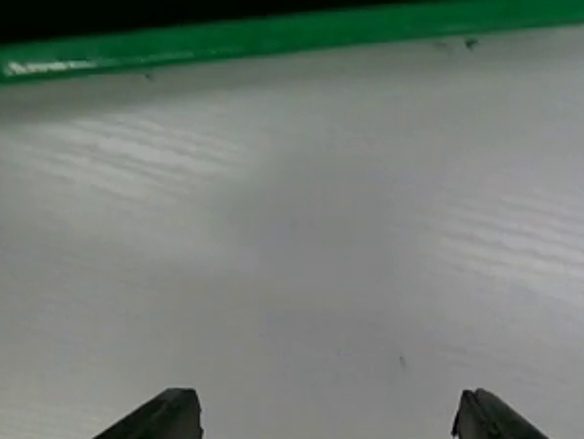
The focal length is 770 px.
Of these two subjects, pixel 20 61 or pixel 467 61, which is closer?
pixel 20 61

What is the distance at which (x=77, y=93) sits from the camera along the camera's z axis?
311 millimetres

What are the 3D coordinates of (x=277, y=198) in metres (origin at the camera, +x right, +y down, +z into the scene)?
(-0.005, -0.008, 0.315)

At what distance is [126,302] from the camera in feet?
1.030

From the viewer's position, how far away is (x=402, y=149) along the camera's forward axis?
0.317m

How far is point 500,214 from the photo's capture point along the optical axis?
31.9 centimetres

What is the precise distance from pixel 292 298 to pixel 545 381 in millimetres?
116

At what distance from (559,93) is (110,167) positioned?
0.185m

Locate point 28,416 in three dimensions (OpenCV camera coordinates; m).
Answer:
(-0.107, 0.080, 0.313)

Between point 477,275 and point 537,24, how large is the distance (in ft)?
0.352

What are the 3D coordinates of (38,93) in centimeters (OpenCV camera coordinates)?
(-9.6, -4.7, 31.0)

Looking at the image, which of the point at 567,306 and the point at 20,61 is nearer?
the point at 20,61

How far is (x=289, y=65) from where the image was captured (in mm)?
314

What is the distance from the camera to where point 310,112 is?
0.315 metres

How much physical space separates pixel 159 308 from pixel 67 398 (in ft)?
0.173

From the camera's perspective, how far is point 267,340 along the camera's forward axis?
0.316 meters

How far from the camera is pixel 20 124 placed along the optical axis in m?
0.310

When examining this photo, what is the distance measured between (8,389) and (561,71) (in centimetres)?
26.0

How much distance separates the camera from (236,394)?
31.6 centimetres

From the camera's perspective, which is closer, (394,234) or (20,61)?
(20,61)

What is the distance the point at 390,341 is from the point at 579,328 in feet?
0.273
